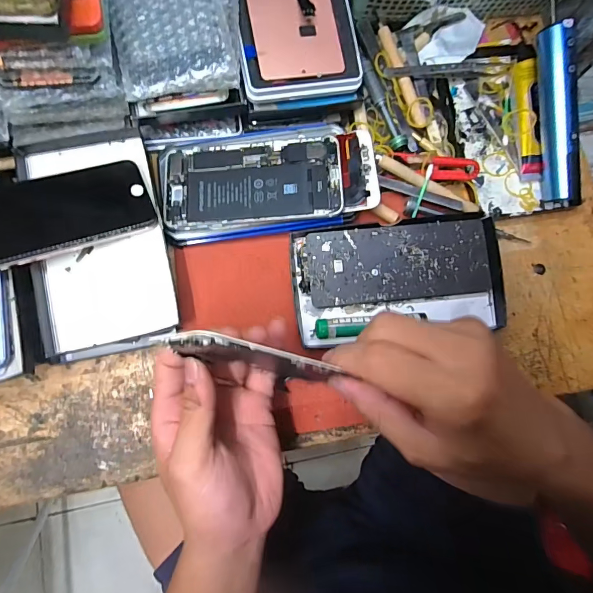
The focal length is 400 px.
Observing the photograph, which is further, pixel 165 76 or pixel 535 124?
pixel 535 124

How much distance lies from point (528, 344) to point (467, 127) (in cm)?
22.0

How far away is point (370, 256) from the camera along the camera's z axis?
0.350 m

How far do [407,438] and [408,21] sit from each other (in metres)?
0.401

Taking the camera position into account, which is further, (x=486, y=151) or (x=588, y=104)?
(x=588, y=104)

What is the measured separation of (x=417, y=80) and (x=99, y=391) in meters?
0.407

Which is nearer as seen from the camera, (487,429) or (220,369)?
(487,429)

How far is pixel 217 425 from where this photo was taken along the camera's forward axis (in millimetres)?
272

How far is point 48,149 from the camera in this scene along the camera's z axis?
341 millimetres

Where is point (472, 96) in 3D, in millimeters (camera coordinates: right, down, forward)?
(178, -203, 402)

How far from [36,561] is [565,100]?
4.024 feet

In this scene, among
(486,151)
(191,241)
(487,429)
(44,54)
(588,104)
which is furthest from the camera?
(588,104)

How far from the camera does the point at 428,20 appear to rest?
39.6 cm

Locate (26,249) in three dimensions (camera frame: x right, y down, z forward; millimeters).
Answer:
(-204, -36, 301)

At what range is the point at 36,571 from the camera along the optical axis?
2.855 ft

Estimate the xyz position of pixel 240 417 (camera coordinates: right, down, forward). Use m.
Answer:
(-0.038, 0.084, 0.275)

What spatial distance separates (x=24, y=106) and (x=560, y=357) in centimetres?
49.4

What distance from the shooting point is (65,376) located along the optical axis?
33.3cm

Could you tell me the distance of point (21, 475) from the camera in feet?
1.032

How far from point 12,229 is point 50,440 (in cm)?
16.9

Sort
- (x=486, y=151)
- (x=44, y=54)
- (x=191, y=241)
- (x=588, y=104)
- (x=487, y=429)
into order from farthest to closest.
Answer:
1. (x=588, y=104)
2. (x=486, y=151)
3. (x=191, y=241)
4. (x=44, y=54)
5. (x=487, y=429)

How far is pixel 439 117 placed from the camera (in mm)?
390

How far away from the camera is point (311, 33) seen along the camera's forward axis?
0.337 m
